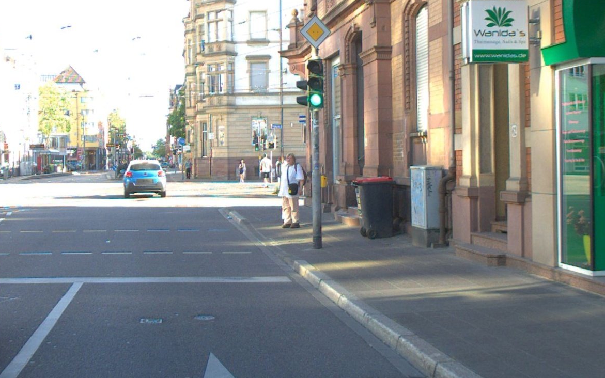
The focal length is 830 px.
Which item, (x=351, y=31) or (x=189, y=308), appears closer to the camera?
(x=189, y=308)

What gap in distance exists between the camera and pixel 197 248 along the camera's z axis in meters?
15.2

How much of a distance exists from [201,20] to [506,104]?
60.7 metres

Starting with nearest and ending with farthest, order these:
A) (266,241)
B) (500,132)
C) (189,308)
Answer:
(189,308) < (500,132) < (266,241)

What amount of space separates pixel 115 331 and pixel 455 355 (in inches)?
124

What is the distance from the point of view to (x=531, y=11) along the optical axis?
33.4 feet

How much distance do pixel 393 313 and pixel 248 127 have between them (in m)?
56.9

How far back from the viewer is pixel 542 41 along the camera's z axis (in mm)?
10154

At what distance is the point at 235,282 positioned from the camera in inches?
434

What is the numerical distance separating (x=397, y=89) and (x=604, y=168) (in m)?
7.66

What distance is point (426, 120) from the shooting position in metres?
15.6

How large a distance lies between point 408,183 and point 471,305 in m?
7.24

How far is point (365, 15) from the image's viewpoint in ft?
58.8

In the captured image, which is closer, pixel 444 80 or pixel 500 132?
pixel 500 132

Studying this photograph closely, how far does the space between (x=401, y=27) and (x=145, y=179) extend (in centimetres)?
1861

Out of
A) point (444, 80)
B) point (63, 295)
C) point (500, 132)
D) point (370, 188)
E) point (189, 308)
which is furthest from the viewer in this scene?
point (370, 188)

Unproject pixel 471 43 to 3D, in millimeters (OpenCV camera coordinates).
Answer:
(2007, -1647, 9991)

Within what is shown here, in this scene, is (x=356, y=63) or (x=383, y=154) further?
(x=356, y=63)

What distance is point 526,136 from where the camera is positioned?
1095cm

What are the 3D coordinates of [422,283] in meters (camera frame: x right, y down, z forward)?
(1.44, 1.08, 10.21)

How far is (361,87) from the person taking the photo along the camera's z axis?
19738mm

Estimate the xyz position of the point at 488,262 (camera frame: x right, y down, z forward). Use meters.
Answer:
(2.50, 0.94, 11.48)

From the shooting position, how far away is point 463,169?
43.7ft
